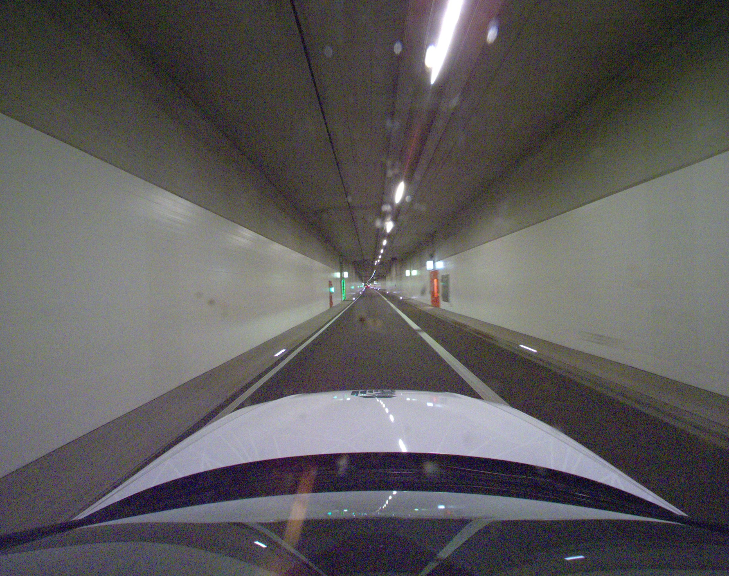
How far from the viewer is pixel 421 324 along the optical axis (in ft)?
35.6

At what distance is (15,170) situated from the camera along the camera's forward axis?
241cm

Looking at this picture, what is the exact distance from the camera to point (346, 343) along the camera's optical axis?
7390 millimetres

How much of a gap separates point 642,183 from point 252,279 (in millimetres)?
8069

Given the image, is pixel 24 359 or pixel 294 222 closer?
pixel 24 359

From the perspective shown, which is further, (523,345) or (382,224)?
(382,224)

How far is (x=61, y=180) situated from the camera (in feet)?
9.06

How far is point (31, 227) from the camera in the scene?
8.27ft

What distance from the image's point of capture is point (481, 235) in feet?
35.1

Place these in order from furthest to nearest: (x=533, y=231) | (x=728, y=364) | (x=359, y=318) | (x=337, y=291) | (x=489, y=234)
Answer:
(x=337, y=291) > (x=359, y=318) > (x=489, y=234) > (x=533, y=231) > (x=728, y=364)

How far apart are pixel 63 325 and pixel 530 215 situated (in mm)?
9079

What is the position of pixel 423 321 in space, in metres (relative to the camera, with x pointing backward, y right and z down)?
(-11.46, 2.29, 1.46)

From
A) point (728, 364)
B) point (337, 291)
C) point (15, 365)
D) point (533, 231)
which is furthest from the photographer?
point (337, 291)

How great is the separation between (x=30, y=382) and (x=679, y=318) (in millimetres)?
7674

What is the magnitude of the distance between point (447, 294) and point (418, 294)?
10.0m

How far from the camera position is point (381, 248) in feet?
83.3

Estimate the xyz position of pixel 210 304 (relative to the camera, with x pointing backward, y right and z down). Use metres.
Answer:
(-5.21, -3.04, 0.35)

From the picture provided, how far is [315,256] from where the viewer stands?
15166mm

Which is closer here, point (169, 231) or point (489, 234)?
point (169, 231)

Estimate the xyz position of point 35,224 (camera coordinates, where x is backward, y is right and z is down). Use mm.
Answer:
(-2533, -3100, -565)

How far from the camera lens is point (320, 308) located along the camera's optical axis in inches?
629

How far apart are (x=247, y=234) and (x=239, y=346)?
2772 mm

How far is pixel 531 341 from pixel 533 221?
3117 mm
